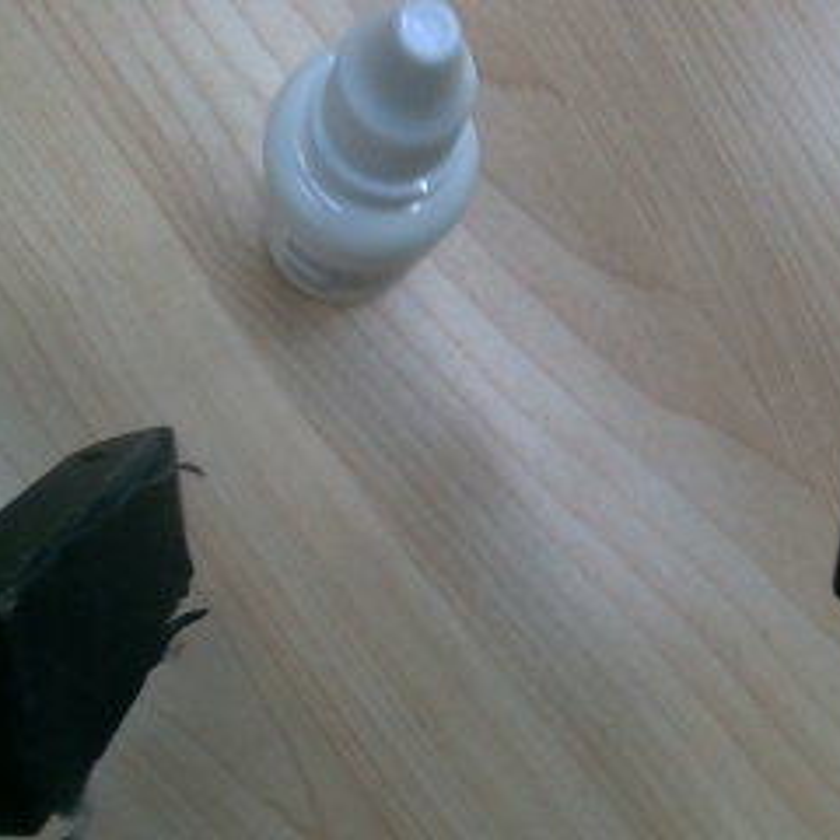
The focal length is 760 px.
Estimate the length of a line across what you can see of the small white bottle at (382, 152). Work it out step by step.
True span ~ 3.0 cm
Endpoints: (264, 152), (477, 152)
Span in the image = 477 - 264 = 213 px
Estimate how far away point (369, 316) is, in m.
0.154
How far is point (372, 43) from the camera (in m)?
0.084
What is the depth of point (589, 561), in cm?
16.5
